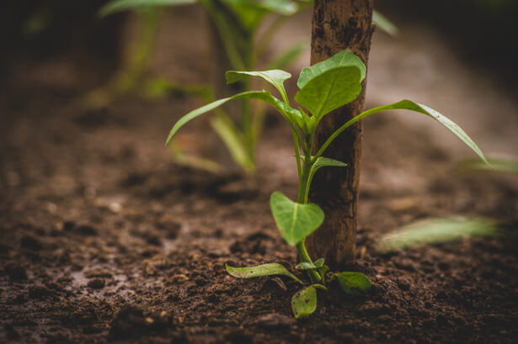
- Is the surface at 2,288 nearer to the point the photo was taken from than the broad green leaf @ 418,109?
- No
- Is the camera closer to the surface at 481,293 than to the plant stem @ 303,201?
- No
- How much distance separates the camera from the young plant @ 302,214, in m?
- The young plant @ 302,214 sits about 0.258 metres away.
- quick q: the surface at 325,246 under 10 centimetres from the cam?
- No
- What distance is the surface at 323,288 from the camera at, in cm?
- Depth: 29.7 centimetres.
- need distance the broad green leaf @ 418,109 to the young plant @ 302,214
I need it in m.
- I'd say 0.087 metres.
